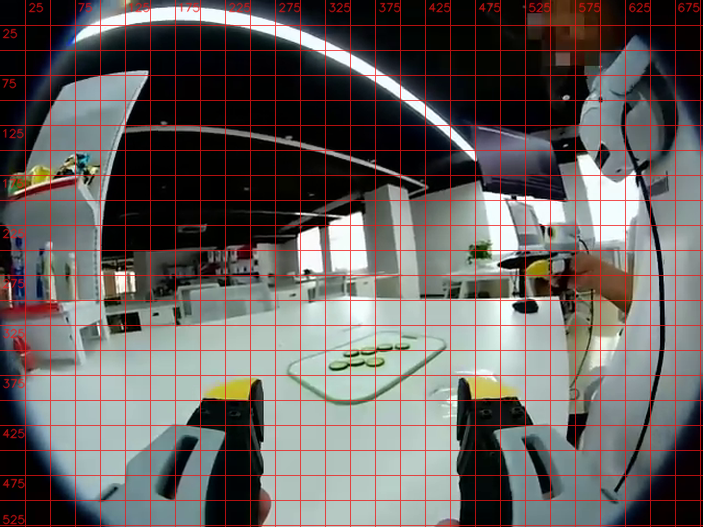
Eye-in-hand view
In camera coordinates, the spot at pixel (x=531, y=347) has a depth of 32.3 cm.
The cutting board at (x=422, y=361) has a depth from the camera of 37.3 cm.
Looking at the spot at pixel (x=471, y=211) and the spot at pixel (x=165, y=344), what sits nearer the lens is the spot at pixel (x=165, y=344).
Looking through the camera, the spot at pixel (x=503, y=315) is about 56.1 cm away.
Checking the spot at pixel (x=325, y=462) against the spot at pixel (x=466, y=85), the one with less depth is the spot at pixel (x=325, y=462).
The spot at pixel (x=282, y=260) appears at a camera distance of 580.7 cm.
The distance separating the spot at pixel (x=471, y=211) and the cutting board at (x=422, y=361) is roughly 510.4 cm.
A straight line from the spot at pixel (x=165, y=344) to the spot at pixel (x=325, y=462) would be 69.0 cm long.
